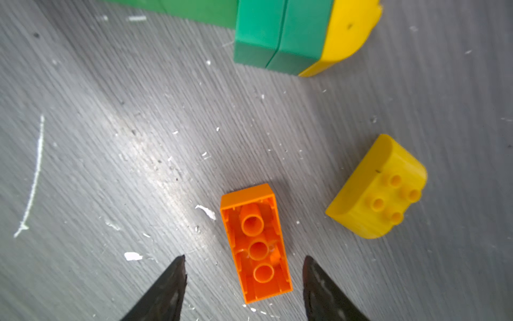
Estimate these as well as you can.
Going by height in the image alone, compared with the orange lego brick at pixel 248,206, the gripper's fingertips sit lower.
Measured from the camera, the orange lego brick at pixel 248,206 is 105 millimeters away.
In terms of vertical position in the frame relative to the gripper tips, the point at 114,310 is further down.
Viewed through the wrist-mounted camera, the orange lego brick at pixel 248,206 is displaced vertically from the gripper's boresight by 19 millimeters up.
